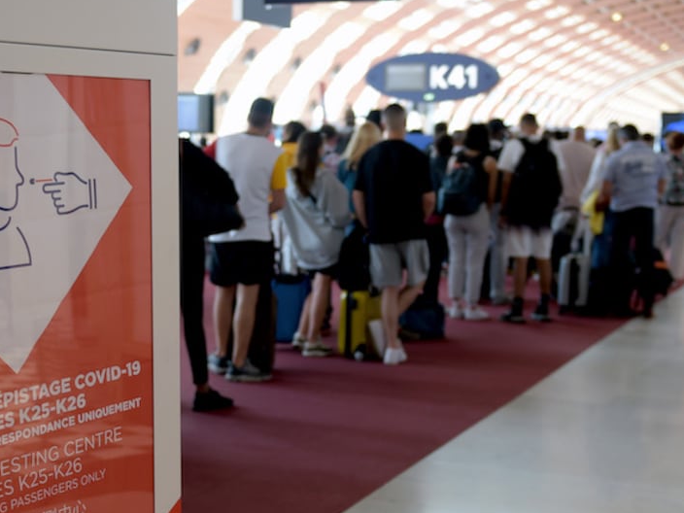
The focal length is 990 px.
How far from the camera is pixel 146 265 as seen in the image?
7.06ft

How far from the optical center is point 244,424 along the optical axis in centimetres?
531

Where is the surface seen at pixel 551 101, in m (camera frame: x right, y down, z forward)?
(16.00, -11.89, 77.15)

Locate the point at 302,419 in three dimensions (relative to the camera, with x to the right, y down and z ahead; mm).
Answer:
(-218, 892, 5457)

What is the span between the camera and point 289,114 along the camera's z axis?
172 feet

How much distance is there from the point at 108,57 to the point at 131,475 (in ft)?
2.98

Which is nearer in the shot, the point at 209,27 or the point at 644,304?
the point at 644,304

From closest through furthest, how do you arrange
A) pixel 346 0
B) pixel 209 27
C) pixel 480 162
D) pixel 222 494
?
pixel 222 494
pixel 346 0
pixel 480 162
pixel 209 27

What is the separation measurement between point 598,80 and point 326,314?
73520mm

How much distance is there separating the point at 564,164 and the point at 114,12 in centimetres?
809

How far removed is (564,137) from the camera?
441 inches

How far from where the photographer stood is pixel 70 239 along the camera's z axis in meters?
1.99

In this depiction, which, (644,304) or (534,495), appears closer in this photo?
(534,495)

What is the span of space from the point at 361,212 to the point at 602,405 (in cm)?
197

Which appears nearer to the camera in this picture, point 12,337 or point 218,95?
point 12,337

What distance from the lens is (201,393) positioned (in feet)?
18.1

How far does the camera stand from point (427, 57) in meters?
10.4

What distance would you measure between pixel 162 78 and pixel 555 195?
674 cm

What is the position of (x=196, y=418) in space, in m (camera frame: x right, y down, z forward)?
(-0.79, 0.88, 5.38)

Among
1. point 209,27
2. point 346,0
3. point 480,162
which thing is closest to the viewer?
point 346,0

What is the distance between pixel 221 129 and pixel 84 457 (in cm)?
4530

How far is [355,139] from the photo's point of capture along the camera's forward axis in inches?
290

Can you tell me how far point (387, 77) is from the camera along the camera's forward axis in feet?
34.7
